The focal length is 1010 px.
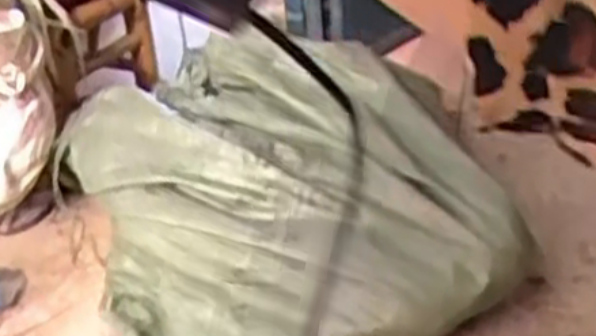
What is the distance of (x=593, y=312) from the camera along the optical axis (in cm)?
146.0

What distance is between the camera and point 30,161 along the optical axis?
5.448 ft

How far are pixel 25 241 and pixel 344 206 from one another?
576mm

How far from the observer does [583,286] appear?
150.2cm

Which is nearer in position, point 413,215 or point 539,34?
point 539,34

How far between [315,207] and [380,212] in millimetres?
92

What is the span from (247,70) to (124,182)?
0.827 ft

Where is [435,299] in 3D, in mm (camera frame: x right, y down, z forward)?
(177, 170, 1297)

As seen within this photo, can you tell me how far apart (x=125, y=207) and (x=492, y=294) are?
0.544m

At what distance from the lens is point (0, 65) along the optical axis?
1.524 m

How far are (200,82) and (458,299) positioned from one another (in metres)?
0.575

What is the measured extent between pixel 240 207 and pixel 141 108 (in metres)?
0.242

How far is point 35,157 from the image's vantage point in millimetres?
1671

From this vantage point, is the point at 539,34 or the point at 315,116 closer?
the point at 539,34

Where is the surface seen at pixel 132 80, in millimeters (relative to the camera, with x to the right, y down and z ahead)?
(-325, -171, 2012)

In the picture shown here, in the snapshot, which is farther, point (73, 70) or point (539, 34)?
point (73, 70)

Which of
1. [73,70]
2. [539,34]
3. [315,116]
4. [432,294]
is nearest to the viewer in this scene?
[539,34]

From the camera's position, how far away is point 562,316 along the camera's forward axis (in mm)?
1441

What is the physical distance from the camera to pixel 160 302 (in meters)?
1.452

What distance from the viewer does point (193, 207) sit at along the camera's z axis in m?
1.447

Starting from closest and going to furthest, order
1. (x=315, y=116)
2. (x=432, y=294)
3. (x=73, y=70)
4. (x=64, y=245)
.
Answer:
(x=432, y=294) < (x=315, y=116) < (x=64, y=245) < (x=73, y=70)

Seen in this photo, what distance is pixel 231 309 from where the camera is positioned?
4.497 feet

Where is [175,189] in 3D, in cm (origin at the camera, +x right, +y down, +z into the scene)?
(-17.4, 3.1, 146.1)
